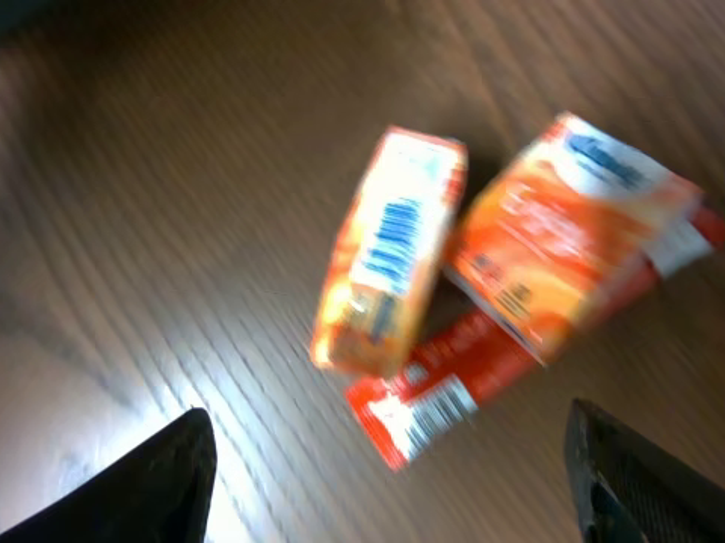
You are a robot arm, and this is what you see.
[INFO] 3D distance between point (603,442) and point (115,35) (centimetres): 23
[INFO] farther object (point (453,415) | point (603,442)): point (453,415)
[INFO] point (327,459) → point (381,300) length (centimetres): 8
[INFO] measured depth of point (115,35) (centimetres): 21
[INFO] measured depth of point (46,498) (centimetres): 19
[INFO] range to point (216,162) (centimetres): 20
